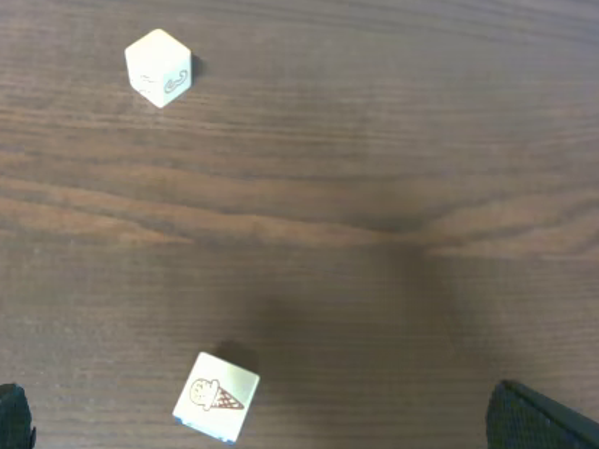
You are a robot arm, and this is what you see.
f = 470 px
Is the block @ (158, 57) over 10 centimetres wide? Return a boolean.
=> False
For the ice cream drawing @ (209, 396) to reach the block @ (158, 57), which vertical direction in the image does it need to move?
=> Up.
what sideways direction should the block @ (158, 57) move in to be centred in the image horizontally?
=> Right.
